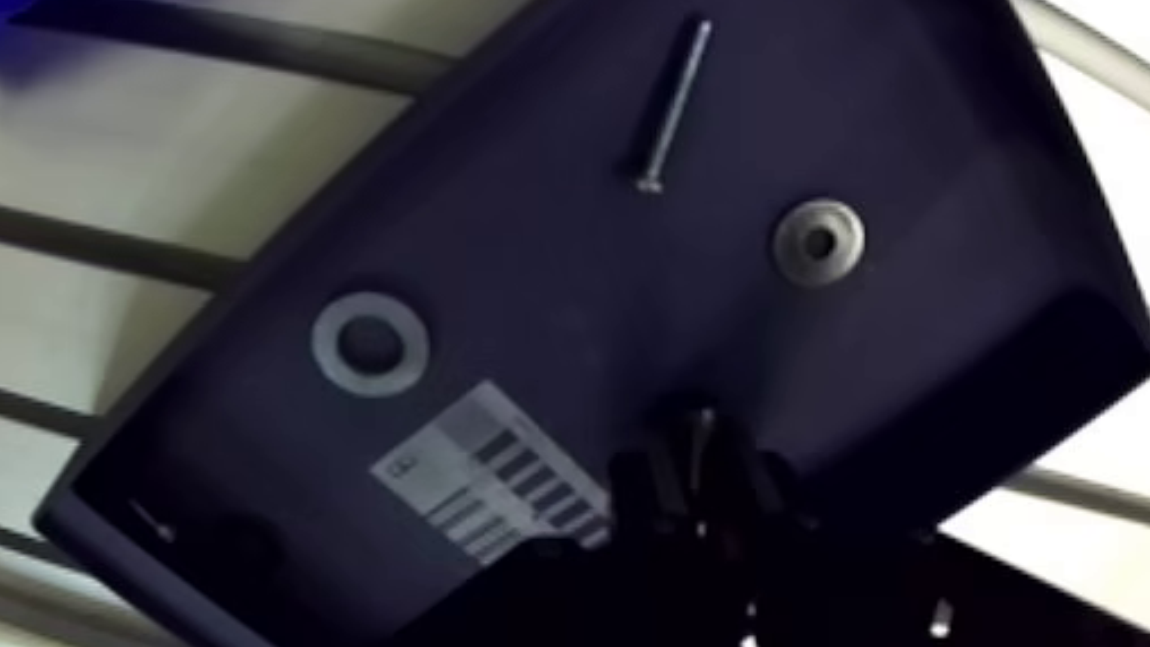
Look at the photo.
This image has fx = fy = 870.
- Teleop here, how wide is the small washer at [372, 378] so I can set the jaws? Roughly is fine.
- Approximately 23 mm
